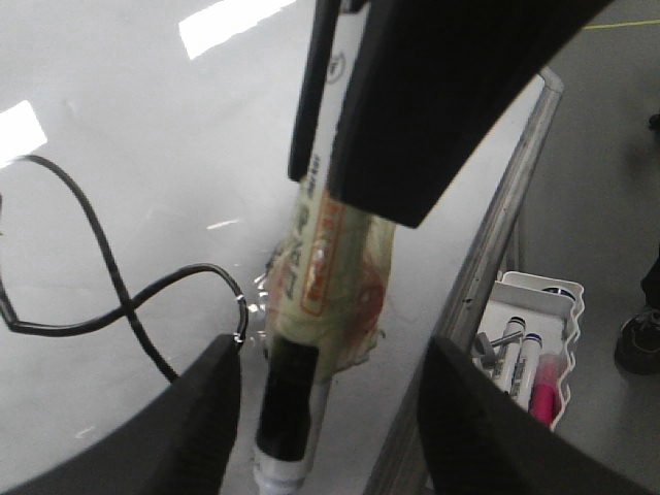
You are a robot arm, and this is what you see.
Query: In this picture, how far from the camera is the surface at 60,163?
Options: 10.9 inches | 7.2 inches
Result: 7.2 inches
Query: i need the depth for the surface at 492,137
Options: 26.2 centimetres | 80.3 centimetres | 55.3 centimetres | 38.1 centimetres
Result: 38.1 centimetres
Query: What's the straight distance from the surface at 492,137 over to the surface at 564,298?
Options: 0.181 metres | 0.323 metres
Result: 0.181 metres
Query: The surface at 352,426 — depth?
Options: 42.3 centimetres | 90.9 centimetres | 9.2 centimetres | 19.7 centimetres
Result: 19.7 centimetres
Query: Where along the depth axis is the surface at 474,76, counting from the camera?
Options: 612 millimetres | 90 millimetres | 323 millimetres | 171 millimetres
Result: 90 millimetres
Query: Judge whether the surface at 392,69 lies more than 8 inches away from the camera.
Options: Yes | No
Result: No
